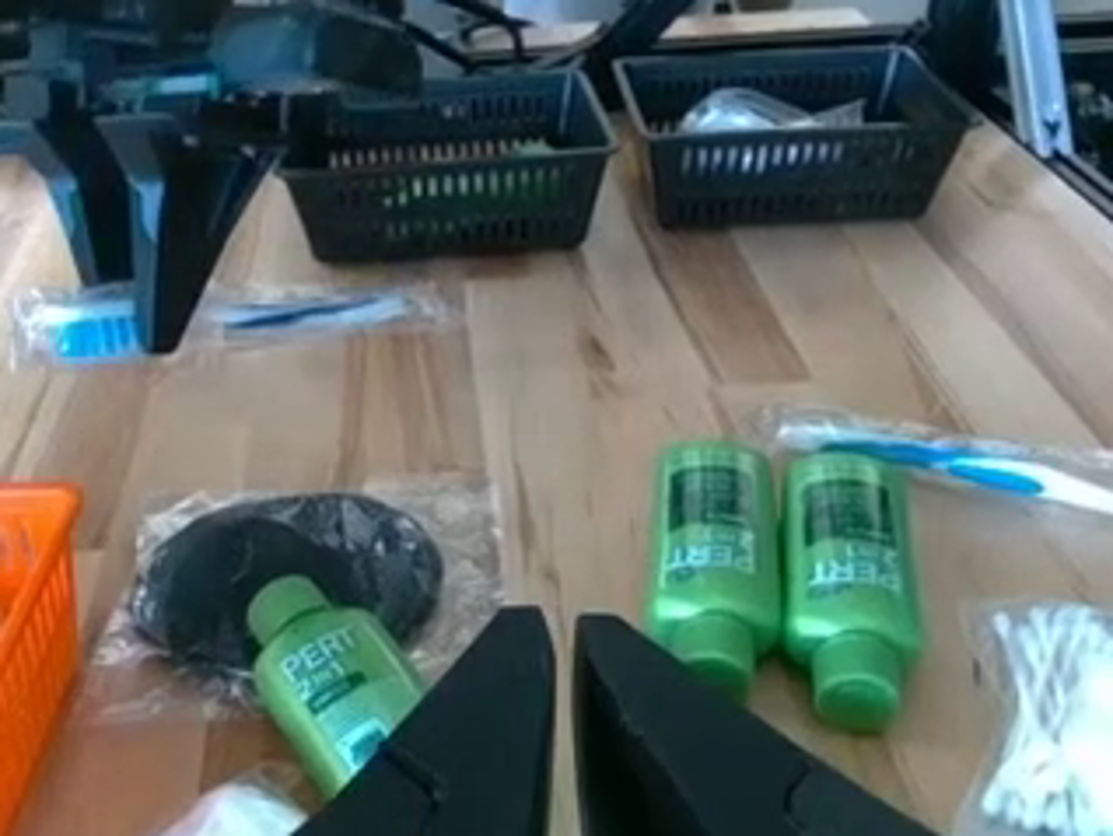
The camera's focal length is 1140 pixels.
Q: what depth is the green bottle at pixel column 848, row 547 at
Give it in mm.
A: Approx. 334 mm.
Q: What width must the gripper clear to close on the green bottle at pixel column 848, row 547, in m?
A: Approx. 0.036 m.
